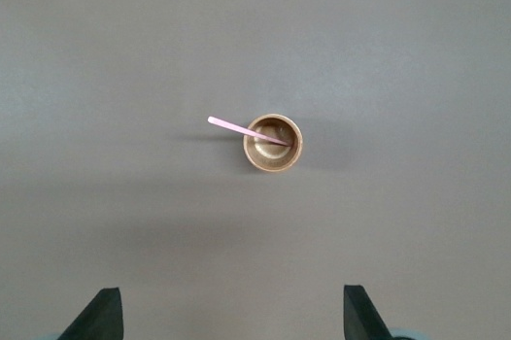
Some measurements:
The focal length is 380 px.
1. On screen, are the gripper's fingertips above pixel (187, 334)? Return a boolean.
True
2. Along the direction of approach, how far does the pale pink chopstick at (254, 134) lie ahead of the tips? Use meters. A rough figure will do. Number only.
0.40
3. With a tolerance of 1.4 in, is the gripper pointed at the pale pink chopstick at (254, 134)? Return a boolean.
False
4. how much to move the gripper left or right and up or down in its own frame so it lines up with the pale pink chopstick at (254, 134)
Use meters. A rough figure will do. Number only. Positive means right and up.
(0.01, 0.05)
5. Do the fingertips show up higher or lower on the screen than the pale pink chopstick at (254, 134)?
Lower
